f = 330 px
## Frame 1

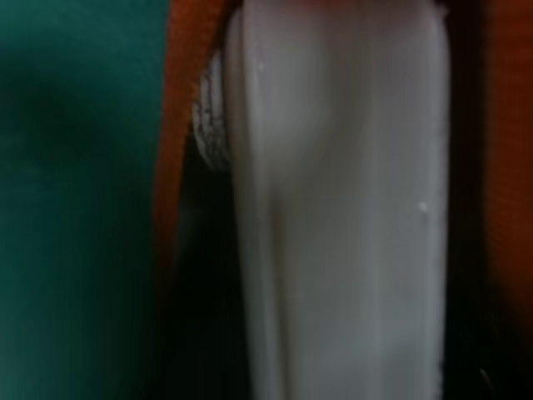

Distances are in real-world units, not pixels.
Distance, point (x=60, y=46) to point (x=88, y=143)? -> ~16 millimetres.
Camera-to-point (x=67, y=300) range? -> ~59 millimetres.
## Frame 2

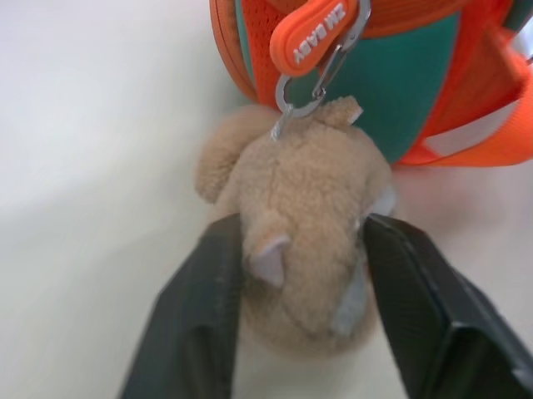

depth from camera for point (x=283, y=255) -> ~83 millimetres.
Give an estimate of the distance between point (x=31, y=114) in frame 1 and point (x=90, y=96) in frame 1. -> ~11 millimetres.
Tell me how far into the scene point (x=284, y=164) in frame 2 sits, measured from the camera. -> ~91 millimetres.
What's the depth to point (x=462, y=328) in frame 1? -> ~63 millimetres.
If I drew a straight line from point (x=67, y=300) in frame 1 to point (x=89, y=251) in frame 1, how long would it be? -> ~10 millimetres.
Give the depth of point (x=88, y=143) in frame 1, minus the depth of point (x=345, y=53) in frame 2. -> -33 millimetres.
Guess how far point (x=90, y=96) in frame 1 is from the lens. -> ~59 millimetres.
